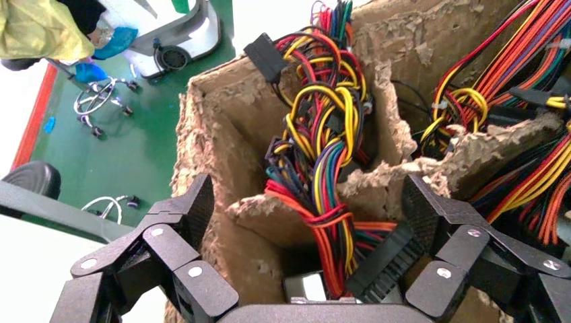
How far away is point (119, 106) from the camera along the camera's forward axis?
1955 mm

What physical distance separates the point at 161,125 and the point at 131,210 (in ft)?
1.70

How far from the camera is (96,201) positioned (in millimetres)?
1611

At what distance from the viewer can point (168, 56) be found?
1.81m

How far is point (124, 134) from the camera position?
1803 mm

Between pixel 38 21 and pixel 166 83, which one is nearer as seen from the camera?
pixel 38 21

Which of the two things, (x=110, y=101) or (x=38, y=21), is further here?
(x=110, y=101)

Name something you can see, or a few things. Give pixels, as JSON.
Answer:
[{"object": "power supply", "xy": [306, 286]}]

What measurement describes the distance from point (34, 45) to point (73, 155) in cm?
73.1

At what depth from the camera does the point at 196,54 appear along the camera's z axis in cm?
185.0

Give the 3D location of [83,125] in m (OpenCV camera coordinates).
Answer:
(-1.407, -0.270, 2.005)

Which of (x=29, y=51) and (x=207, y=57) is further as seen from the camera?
(x=207, y=57)

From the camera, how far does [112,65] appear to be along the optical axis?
7.394 feet

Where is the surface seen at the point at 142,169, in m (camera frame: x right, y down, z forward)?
(-0.798, 0.025, 1.609)

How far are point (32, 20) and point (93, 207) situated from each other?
0.95 meters

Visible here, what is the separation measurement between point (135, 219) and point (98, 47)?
1009 millimetres

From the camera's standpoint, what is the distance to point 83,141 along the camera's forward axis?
191.3 centimetres

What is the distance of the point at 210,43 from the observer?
1.82 meters
